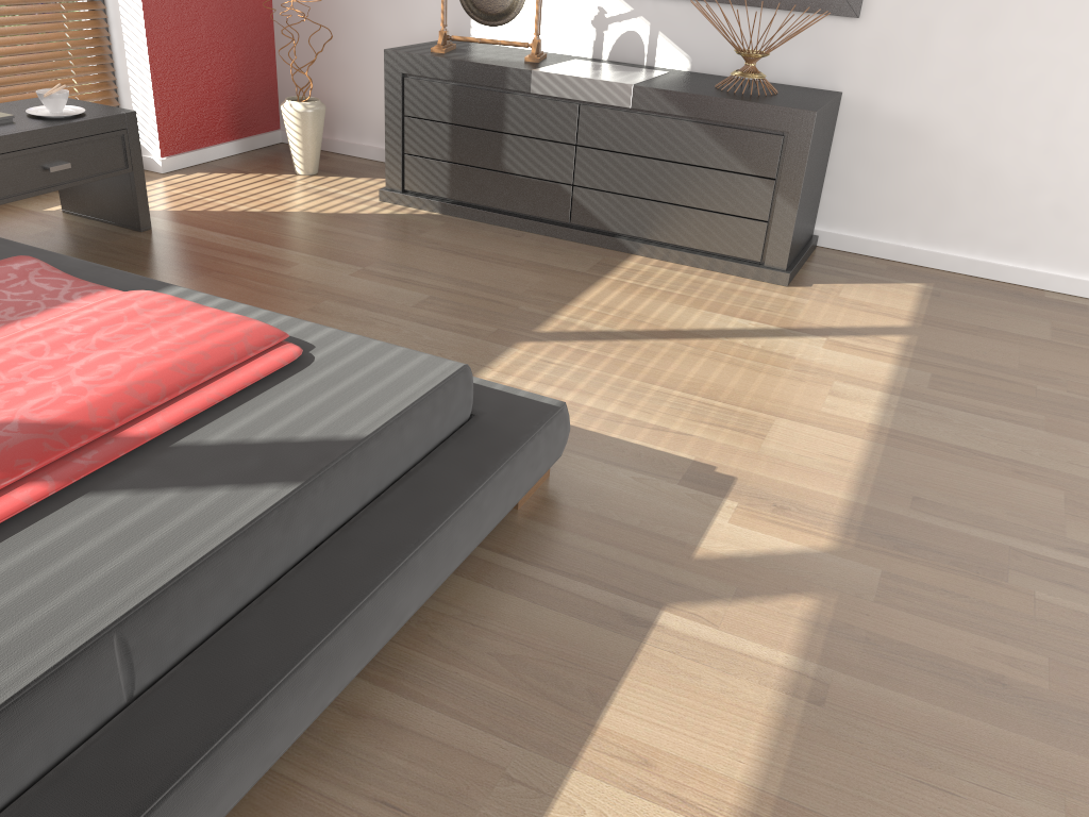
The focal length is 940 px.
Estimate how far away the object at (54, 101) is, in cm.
313.5
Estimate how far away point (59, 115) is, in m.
3.144
